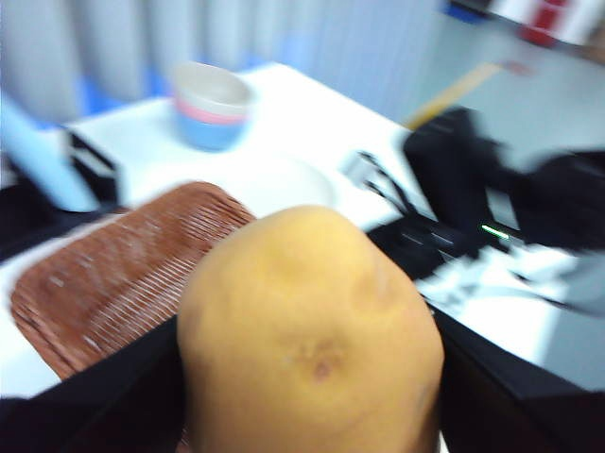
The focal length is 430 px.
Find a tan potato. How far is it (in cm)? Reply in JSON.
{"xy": [306, 335], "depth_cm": 7.9}
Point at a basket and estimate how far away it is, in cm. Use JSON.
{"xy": [113, 274], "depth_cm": 45.9}
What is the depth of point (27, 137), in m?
0.462
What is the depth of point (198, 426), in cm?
8.9
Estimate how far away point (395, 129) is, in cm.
103.2
